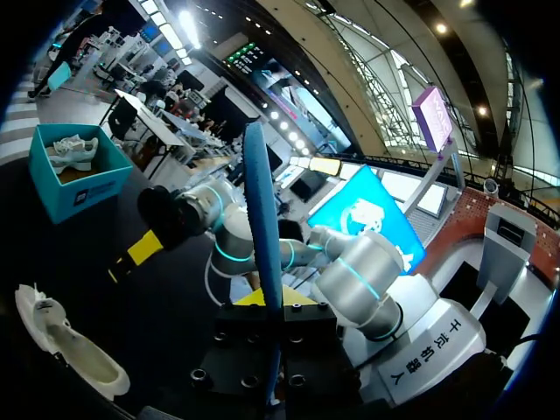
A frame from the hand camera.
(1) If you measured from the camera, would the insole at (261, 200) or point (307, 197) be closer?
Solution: The insole at (261, 200).
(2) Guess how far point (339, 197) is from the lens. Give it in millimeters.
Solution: 1315 millimeters.
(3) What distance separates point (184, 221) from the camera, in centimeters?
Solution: 29.2 centimeters.
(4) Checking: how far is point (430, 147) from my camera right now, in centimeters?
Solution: 141.2 centimeters.
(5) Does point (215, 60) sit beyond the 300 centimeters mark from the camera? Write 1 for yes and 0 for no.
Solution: 1
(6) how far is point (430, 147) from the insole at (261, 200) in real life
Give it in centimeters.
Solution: 226.7 centimeters.
